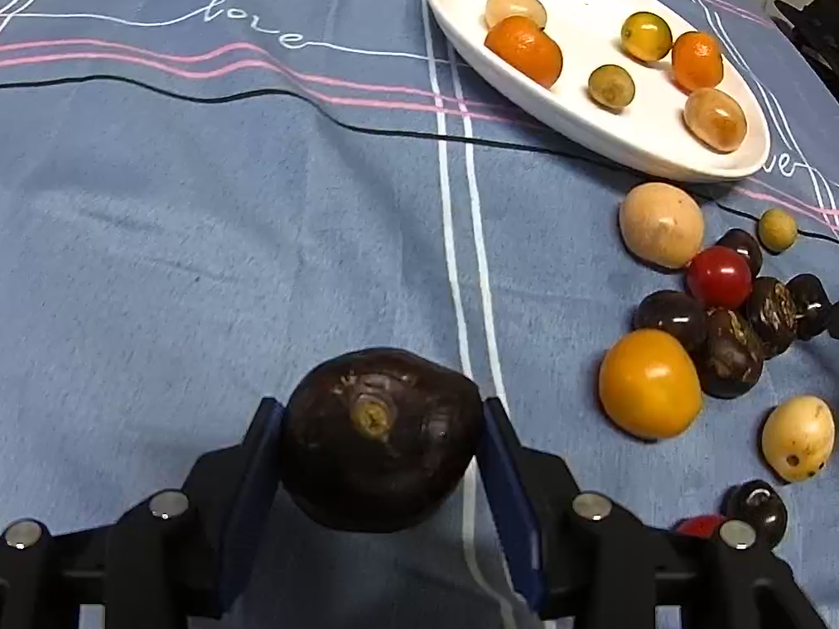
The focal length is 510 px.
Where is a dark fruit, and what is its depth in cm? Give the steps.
Position in the image: (380, 431)
Edges: (286, 412), (464, 471)
Apparent size = sqrt((464 - 286)**2 + (471 - 412)**2) = 188 px
Actual size ~ 4.2 cm
Distance = focal length * actual size / apparent size = 510 * 4.2 / 188 = 11.4 cm
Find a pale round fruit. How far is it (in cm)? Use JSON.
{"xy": [661, 222], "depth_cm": 20.6}
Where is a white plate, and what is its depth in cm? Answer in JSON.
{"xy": [587, 5], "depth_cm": 35.4}
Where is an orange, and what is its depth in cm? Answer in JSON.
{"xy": [513, 39], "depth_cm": 23.6}
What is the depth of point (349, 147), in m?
0.227
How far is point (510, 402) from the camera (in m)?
0.174
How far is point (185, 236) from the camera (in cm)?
18.8
